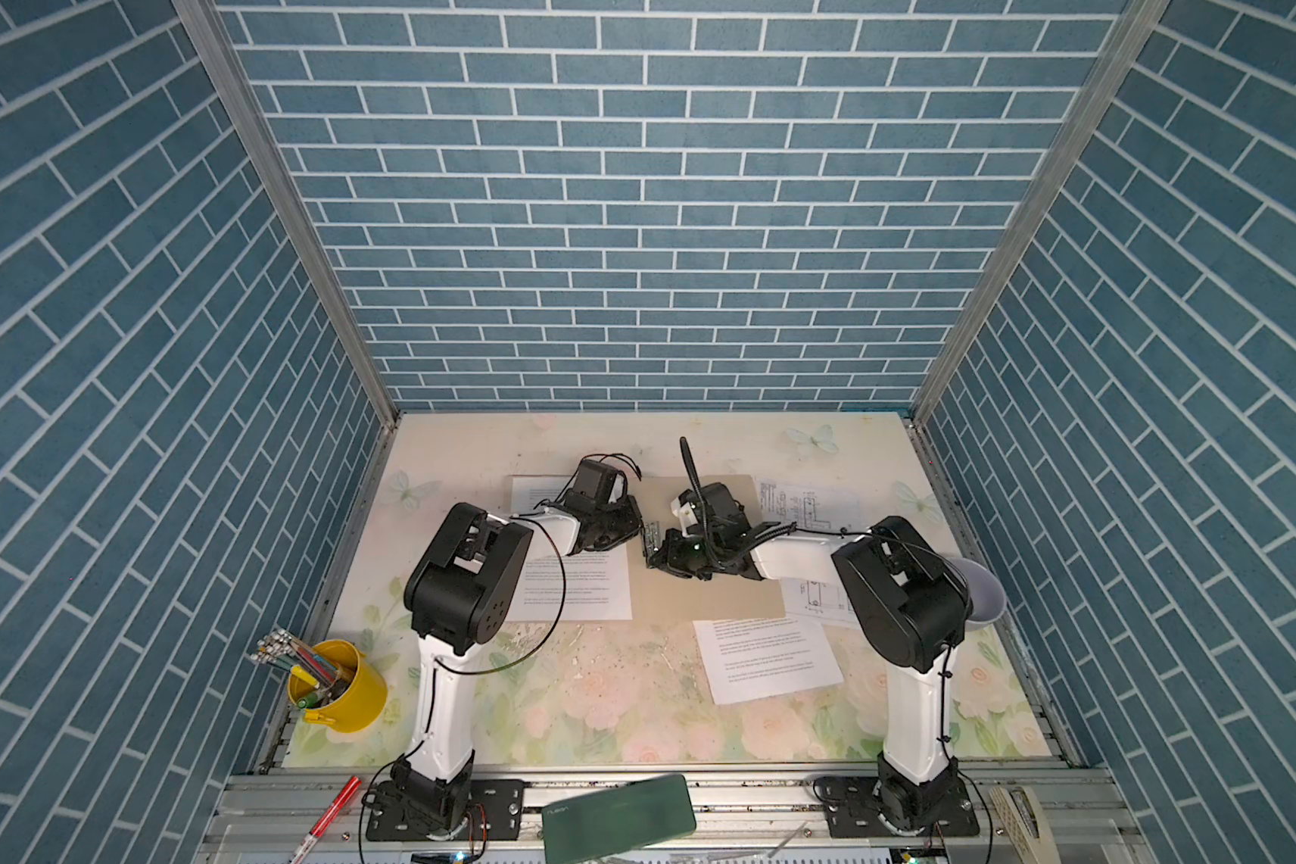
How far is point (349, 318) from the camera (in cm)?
107.2
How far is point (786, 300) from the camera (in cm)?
106.6
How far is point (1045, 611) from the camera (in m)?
0.902
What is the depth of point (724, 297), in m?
1.061
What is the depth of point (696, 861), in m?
0.715
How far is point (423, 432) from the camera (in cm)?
123.1
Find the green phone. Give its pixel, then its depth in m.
(645, 812), 0.736 m
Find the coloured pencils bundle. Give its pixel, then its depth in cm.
(313, 678), 75.6 cm
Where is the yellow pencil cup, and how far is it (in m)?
(334, 687), 0.732 m
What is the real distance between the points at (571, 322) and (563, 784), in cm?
79.8
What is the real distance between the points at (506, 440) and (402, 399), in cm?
26.8
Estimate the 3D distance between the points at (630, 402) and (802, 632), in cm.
61.4
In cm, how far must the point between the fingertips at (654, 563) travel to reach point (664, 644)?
14.6
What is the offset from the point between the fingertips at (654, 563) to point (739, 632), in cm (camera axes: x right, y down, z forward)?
13.9, 10.2, -7.2
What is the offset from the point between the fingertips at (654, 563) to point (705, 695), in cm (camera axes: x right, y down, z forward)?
7.3, 17.8, -13.8
